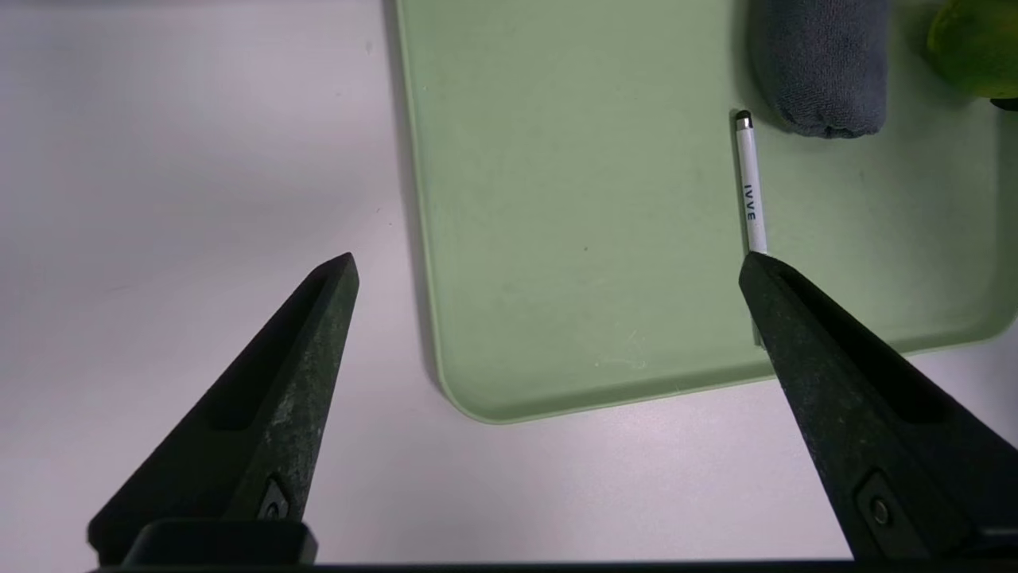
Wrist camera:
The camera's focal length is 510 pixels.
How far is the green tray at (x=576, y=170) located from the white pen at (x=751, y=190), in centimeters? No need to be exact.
10

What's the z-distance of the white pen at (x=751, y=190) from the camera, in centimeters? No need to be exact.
29

